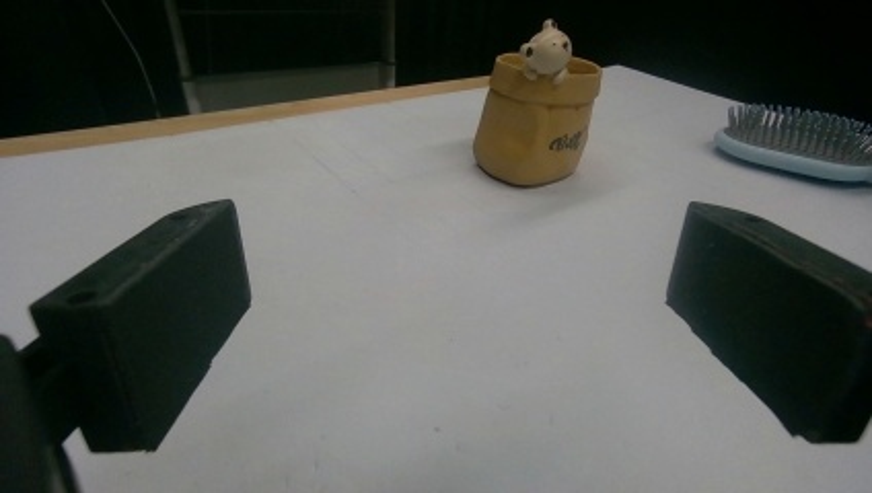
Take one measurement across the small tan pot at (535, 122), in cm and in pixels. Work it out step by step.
True span ≈ 7.4 cm
Edge pixels: (518, 186), (546, 77)
Span in the image = √((546 − 518)² + (186 − 77)²) = 113 px
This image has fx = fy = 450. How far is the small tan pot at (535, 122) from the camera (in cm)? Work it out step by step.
Depth = focal length × true span / span in the image = 450 × 7.4 / 113 = 29.5 cm
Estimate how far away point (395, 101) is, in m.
0.466
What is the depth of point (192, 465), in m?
0.142
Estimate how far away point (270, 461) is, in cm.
14.6
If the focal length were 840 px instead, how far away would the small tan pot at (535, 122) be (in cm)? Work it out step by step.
Depth = focal length × true span / span in the image = 840 × 7.4 / 113 = 55.0 cm
